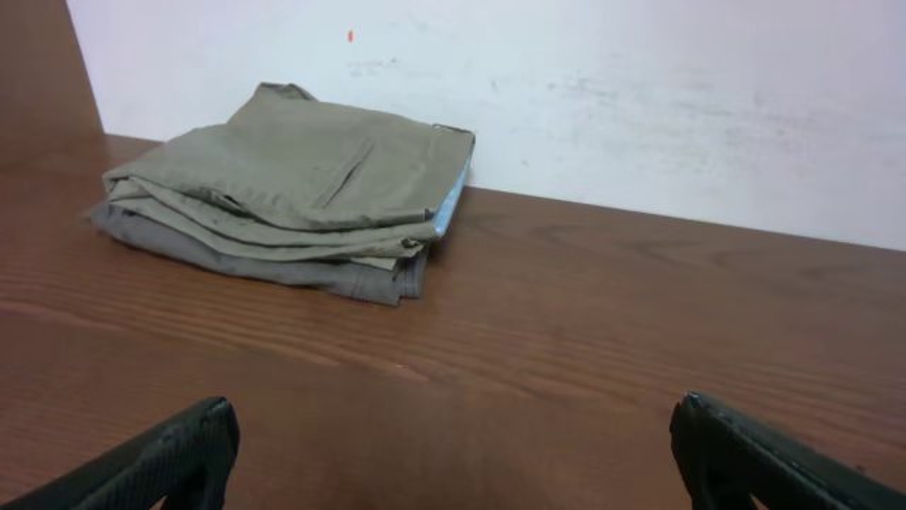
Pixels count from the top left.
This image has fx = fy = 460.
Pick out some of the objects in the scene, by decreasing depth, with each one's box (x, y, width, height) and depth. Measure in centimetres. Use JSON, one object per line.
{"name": "folded gray cloth", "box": [103, 85, 371, 176], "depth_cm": 43.9}
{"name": "folded gray cloth", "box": [89, 203, 339, 103], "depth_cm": 37.9}

